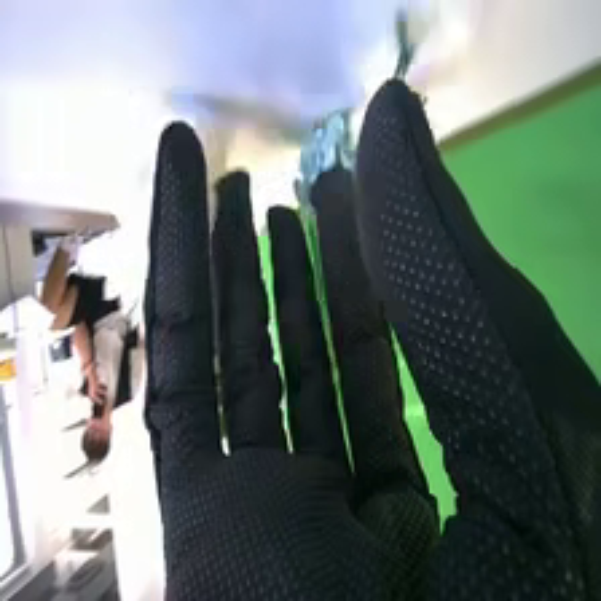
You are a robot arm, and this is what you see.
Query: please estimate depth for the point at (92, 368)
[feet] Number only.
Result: 7.0
